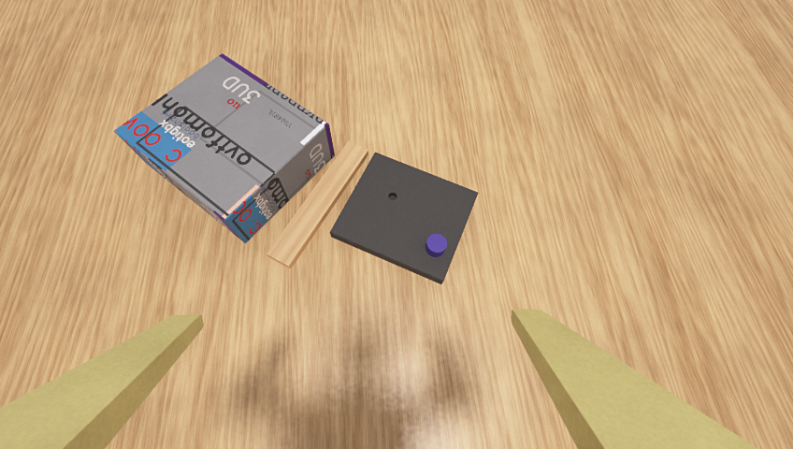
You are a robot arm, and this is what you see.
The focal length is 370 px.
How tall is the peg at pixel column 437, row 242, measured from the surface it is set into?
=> 0.9 cm.
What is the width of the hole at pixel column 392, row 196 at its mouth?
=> 0.6 cm.
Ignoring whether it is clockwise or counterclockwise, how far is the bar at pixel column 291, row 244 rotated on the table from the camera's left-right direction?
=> 62°.
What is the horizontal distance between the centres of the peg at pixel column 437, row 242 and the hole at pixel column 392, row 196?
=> 4.9 cm.
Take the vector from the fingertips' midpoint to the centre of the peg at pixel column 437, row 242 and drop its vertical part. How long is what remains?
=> 8.5 cm.
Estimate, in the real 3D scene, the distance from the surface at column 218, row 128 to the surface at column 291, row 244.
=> 9.3 cm.
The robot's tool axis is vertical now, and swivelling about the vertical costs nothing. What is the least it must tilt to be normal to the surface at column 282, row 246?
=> 0°.
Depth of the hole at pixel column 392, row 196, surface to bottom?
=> 0.5 cm.
